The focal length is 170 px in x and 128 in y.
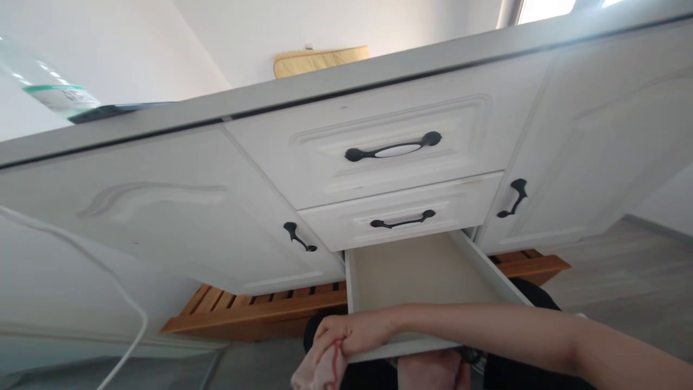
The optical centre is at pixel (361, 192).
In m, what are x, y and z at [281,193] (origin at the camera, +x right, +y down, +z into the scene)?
(-0.136, 0.003, 0.287)

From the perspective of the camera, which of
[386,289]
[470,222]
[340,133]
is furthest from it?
[386,289]

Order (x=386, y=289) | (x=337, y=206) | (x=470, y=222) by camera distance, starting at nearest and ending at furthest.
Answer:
1. (x=337, y=206)
2. (x=470, y=222)
3. (x=386, y=289)

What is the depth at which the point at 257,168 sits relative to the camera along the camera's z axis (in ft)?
0.814

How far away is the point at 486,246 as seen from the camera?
1.638 feet

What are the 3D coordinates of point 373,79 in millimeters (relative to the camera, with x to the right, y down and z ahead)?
(14, -156, 174)

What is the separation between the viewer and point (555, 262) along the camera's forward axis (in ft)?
1.754

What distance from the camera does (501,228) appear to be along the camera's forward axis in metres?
0.448

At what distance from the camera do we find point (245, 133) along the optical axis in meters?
0.208

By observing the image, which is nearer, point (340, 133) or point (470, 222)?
point (340, 133)

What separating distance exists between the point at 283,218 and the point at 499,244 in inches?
24.03

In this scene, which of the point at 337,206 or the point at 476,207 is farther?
the point at 476,207

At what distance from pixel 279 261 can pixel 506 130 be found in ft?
2.014

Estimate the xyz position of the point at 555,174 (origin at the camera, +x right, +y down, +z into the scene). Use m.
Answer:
(0.375, -0.045, 0.322)

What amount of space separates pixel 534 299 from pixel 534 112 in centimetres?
72.6

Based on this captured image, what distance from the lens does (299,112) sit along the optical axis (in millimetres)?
196

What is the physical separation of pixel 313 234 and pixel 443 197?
299mm

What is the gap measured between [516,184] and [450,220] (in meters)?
0.158

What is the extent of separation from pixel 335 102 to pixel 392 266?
0.665 metres

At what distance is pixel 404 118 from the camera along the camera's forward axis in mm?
216

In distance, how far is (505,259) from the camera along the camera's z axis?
598 mm

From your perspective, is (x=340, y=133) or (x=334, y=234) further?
(x=334, y=234)

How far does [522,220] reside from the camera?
0.428m
